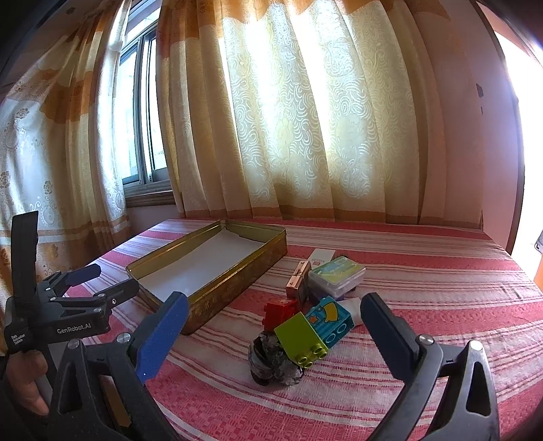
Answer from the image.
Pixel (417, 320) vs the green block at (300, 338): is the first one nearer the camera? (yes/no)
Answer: No.
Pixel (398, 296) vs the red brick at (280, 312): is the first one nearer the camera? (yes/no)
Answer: No.
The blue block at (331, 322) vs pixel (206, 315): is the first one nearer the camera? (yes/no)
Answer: Yes.
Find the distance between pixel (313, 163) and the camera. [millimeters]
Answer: 524
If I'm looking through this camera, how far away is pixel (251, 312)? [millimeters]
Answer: 279
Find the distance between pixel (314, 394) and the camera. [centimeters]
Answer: 15.6
